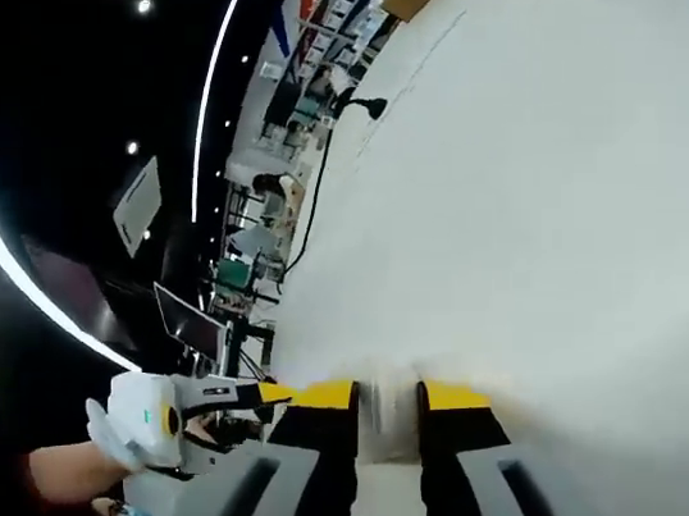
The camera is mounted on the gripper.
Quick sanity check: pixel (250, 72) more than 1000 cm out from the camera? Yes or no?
No.

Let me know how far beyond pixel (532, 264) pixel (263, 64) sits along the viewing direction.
About 459.0 cm.

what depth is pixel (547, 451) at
About 5.5 cm.

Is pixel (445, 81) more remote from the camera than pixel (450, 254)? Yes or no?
Yes.

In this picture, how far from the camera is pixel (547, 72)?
About 9.8 cm.

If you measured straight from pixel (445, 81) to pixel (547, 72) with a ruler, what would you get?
About 14.7 cm.

